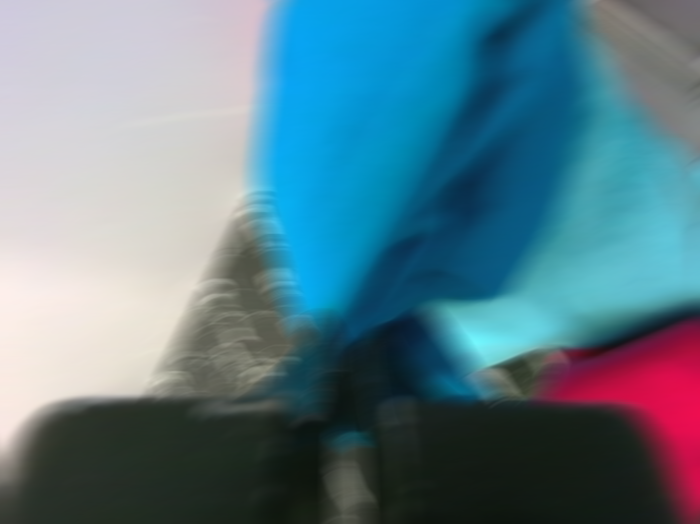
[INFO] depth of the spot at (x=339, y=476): 414 millimeters
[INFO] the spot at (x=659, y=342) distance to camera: 179 millimeters
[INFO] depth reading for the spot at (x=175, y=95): 312 millimeters
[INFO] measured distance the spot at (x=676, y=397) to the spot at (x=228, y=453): 199 millimeters
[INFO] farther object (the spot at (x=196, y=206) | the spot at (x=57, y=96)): the spot at (x=196, y=206)
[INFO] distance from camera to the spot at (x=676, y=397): 171 millimeters
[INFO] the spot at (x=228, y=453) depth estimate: 34 millimeters
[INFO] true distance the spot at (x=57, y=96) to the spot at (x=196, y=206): 162 millimeters
